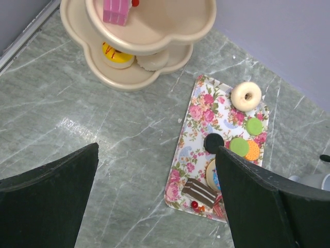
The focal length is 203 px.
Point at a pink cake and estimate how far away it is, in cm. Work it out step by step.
Pixel: (116, 10)
Opposite edges: (103, 11), (128, 13)
Size in the image = √((128 − 103)² + (13 − 11)²) = 25 px
Real size ≈ 3.3 cm
Depth = focal length × real size ÷ size in the image = 203 × 3.3 ÷ 25 = 26.8 cm
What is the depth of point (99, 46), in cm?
40.1
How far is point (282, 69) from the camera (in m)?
0.544
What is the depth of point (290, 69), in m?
0.533
